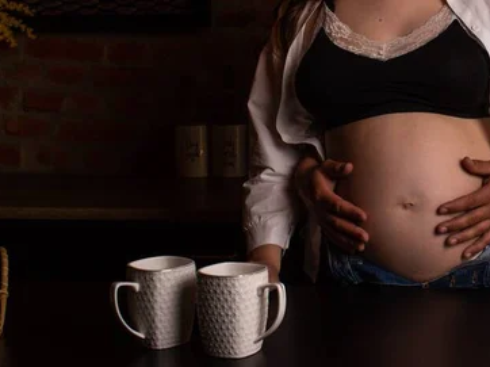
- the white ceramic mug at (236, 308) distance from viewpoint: 164 cm.
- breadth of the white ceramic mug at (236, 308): 10 cm.
